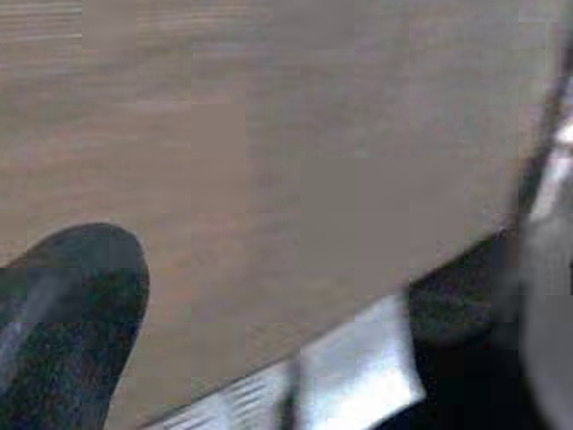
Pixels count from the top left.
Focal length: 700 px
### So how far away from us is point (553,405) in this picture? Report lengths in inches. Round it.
Point (553,405) appears at a camera distance of 23 inches.

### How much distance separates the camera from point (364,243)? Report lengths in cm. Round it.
The z-distance from the camera to point (364,243) is 36 centimeters.

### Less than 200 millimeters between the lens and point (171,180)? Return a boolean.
False

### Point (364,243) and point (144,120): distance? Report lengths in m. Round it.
Straight-line distance, point (364,243) to point (144,120): 0.17 meters.

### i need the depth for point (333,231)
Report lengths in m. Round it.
Point (333,231) sits 0.34 meters from the camera.

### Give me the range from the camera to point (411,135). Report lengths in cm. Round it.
The distance between the lens and point (411,135) is 34 centimeters.

